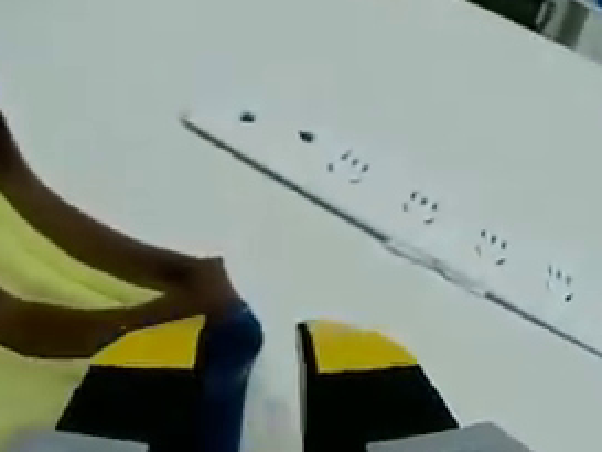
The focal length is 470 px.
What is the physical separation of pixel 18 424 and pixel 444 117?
0.307 meters

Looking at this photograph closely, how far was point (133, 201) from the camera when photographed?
0.617ft

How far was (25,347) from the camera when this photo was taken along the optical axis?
0.123m

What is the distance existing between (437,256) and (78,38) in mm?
269

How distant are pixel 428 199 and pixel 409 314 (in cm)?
7.9

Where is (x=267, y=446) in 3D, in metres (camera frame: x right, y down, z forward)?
(-0.008, 0.068, 0.131)

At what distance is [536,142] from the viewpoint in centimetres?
32.6

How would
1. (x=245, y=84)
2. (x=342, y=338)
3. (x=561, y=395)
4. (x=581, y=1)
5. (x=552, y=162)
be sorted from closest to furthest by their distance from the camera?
1. (x=342, y=338)
2. (x=561, y=395)
3. (x=245, y=84)
4. (x=552, y=162)
5. (x=581, y=1)

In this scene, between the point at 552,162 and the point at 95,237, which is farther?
the point at 552,162

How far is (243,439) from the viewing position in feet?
0.428

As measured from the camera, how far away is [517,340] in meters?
0.181

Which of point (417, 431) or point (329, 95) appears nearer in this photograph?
point (417, 431)

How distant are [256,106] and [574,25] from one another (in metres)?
2.121

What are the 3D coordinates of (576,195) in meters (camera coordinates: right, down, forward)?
(0.188, -0.011, 0.280)

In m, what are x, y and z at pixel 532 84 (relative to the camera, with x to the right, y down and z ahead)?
(0.243, -0.132, 0.426)

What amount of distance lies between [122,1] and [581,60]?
2.076 ft

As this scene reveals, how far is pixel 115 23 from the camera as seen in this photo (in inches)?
12.23

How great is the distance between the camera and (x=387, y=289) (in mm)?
188

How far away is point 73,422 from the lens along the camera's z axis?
0.070 meters

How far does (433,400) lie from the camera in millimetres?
81

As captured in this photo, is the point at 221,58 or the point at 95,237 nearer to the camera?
the point at 95,237

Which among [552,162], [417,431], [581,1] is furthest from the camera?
[581,1]

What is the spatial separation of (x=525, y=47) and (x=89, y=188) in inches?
22.24
